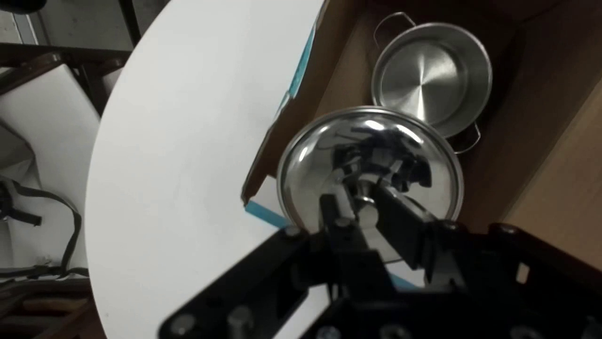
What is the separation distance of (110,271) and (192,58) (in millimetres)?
335

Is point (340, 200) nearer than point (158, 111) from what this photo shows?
Yes

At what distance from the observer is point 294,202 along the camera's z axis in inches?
7.26

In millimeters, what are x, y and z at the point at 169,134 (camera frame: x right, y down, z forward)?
(-167, -45, 437)

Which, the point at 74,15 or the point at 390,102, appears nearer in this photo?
the point at 390,102

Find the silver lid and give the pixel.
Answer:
(371,141)

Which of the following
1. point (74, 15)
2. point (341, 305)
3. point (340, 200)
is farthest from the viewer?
point (74, 15)

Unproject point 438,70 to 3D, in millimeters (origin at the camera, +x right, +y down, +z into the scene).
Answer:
(120, -87, 303)

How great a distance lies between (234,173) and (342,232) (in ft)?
1.049

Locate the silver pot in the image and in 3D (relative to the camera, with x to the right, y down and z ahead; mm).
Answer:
(425, 72), at (110, -86, 305)

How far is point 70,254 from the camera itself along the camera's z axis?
2.334ft

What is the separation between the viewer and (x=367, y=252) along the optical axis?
0.104 meters

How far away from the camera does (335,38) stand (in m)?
0.302

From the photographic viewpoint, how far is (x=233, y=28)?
391 mm

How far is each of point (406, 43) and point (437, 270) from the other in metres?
0.247

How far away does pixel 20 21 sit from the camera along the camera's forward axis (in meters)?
1.281

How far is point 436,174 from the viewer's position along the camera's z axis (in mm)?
164

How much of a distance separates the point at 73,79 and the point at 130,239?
331 millimetres

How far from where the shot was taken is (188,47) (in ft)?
1.338
